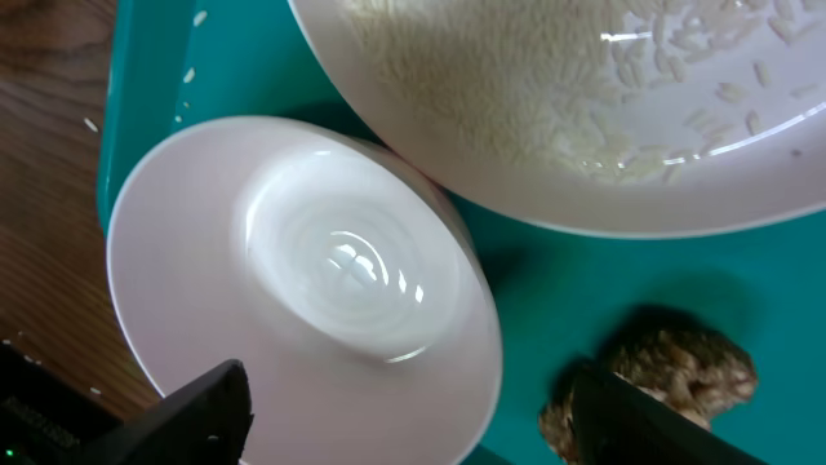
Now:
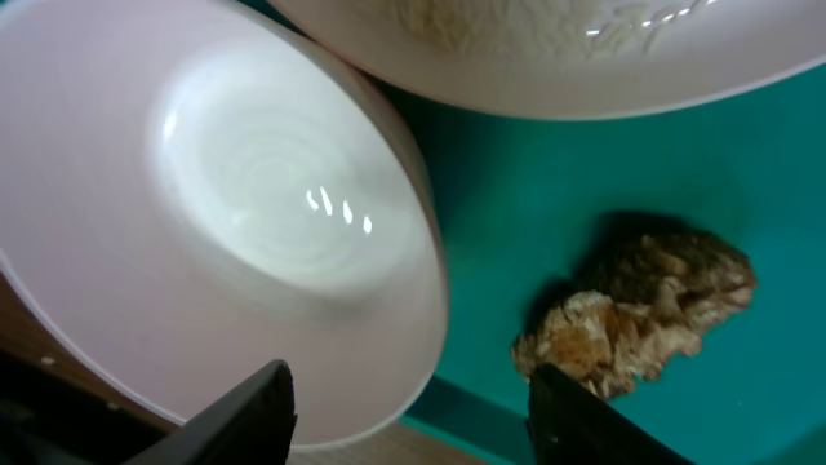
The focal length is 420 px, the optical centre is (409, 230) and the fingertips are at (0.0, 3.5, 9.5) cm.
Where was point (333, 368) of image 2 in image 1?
[381, 422]
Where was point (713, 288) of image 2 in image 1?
[720, 382]
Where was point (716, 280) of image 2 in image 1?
[723, 376]
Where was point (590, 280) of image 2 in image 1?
[613, 363]
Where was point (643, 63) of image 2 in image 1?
[663, 192]
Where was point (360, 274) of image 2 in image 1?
[408, 338]
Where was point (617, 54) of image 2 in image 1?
[641, 182]
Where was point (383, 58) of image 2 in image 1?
[453, 173]
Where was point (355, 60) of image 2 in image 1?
[430, 173]
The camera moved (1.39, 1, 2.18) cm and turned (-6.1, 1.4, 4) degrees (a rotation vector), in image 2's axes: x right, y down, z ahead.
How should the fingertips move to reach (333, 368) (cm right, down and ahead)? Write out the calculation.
In image 1: (381, 422)
Lens distortion: small
Without the rotation = (381, 422) rotated by (6.1, -1.4, -4) degrees = (383, 372)
Shift in x = 383 - 333 = 50 px
Pixels from centre = 383 - 409 = -26 px
Depth = (focal length × move right - pixels from centre × move ahead) / shift = (420 × 1.39 - (-26) × 2.18) / 50 = (583.8 - (-56.68)) / 50 = 640.48 / 50 = 12.8 cm
Right of the camera = (x - centre x) × depth / focal length = (333 - 409) × 12.8 / 420 = -2.3 cm
Down from the camera = (y - centre y) × depth / focal length = (368 - 230) × 12.8 / 420 = 4.2 cm
From the fingertips = (right, down, depth) - fingertips = (-2.3, 4.2, 12.8) - (0.0, 3.5, 9.5) = (-2.3, 0.7, 3.3) cm
Between the fingers? no
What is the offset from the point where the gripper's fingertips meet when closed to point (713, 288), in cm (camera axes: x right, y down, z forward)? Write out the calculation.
In image 1: (720, 382)
Lens distortion: small
Without the rotation = (720, 382) rotated by (6.1, -1.4, -4) degrees = (704, 311)
Shift in y = 311 - 288 = 23 px
Pixels from centre = 311 - 230 = 81 px
Depth = (focal length × move down - pixels from centre × move ahead) / shift = (420 × 1 - 81 × 2.18) / 23 = (420 - 176.58) / 23 = 243.42 / 23 = 10.6 cm
Right of the camera = (x - centre x) × depth / focal length = (713 - 409) × 10.6 / 420 = 7.7 cm
Down from the camera = (y - centre y) × depth / focal length = (288 - 230) × 10.6 / 420 = 1.5 cm
From the fingertips = (right, down, depth) - fingertips = (7.7, 1.5, 10.6) - (0.0, 3.5, 9.5) = (7.7, -2.0, 1.1) cm
Between the fingers? no
